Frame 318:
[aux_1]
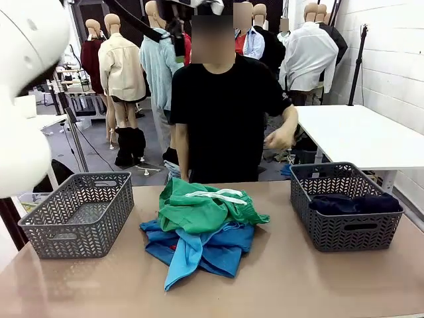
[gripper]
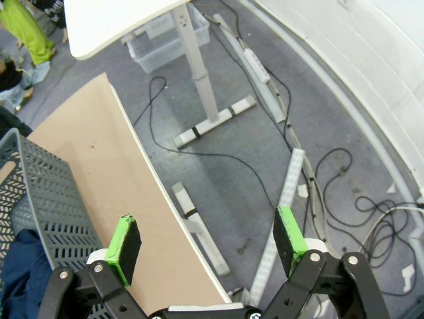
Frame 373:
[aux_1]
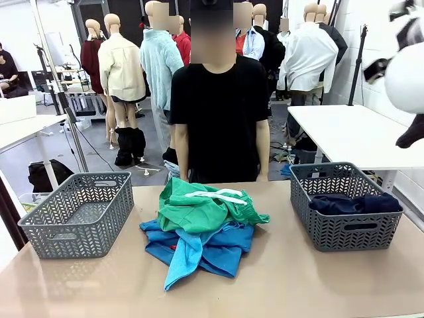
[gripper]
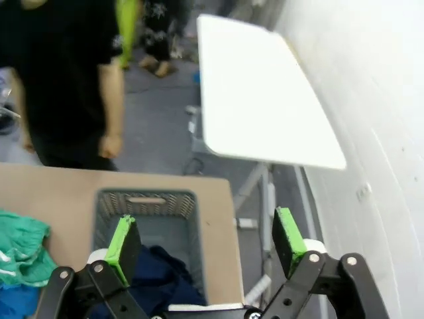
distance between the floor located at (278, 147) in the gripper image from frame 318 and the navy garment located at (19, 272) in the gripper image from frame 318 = 47.4in
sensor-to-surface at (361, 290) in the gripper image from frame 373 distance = 2.7in
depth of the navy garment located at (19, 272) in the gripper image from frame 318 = 9.0in
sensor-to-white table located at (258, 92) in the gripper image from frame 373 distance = 40.0in
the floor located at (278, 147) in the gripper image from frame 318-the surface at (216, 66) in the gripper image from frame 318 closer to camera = the floor located at (278, 147) in the gripper image from frame 318
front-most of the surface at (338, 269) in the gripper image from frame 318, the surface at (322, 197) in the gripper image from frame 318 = the surface at (338, 269) in the gripper image from frame 318
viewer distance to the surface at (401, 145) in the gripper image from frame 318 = 39.0in
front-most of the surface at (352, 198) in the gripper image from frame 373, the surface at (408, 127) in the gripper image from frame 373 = the surface at (408, 127) in the gripper image from frame 373
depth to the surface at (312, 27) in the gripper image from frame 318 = 46.0in
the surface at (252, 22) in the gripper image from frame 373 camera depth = 113.7in
